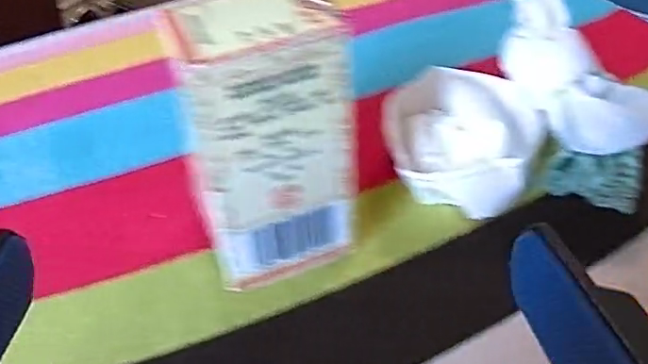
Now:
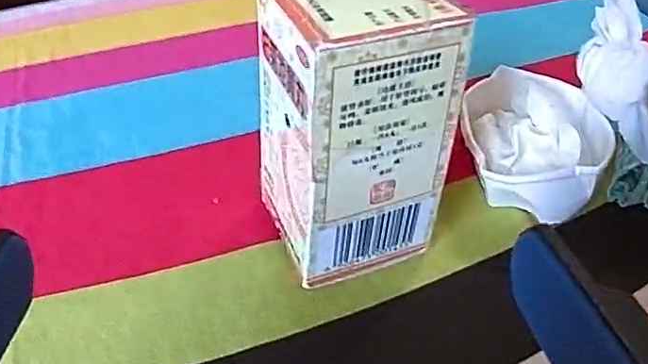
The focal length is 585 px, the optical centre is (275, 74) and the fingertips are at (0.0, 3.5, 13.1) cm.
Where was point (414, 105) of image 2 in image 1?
[300, 113]
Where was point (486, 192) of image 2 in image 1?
[411, 191]
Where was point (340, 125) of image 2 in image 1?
[224, 138]
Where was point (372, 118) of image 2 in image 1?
[257, 129]
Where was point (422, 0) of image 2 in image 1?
[299, 15]
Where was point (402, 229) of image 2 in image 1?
[319, 231]
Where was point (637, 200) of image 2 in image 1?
[572, 188]
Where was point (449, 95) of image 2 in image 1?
[337, 102]
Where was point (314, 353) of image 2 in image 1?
[236, 350]
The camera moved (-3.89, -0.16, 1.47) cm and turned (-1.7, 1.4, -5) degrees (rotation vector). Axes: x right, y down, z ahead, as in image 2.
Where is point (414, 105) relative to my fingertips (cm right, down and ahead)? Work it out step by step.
Match in image 1: (300, 113)
Lens distortion: small
With the camera's turn undone = (300, 113) rotated by (1.7, -1.4, 5) degrees = (283, 97)
Shift in x = 283 − 414 = -131 px
Pixels from centre = 283 − 275 = 8 px
Depth = (focal length × move right − pixels from centre × move ahead) / shift = (585 × (-3.89) − 8 × 1.47) / (-131) = (-2275.65 − 11.76) / (-131) = -2287.41 / (-131) = 17.5 cm
Right of the camera = (x − centre x) × depth / focal length = (414 − 275) × 17.5 / 585 = 4.2 cm
Down from the camera = (y − centre y) × depth / focal length = (105 − 74) × 17.5 / 585 = 0.9 cm
Offset = (right, down, depth) − fingertips = (4.2, 0.9, 17.5) − (0.0, 3.5, 13.1) = (4.2, -2.6, 4.4) cm
Is that point where the fingertips would close? no
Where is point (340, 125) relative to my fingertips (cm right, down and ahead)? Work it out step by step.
Match in image 1: (224, 138)
Lens distortion: small
With the camera's turn undone = (224, 138) rotated by (1.7, -1.4, 5) degrees = (205, 115)
Shift in x = 205 − 340 = -135 px
Pixels from centre = 205 − 275 = -70 px
Depth = (focal length × move right − pixels from centre × move ahead) / shift = (585 × (-3.89) − (-70) × 1.47) / (-135) = (-2275.65 − (-102.9)) / (-135) = -2172.75 / (-135) = 16.1 cm
Right of the camera = (x − centre x) × depth / focal length = (340 − 275) × 16.1 / 585 = 1.8 cm
Down from the camera = (y − centre y) × depth / focal length = (125 − 74) × 16.1 / 585 = 1.4 cm
Offset = (right, down, depth) − fingertips = (1.8, 1.4, 16.1) − (0.0, 3.5, 13.1) = (1.8, -2.1, 3.0) cm
Is that point where the fingertips would close? no
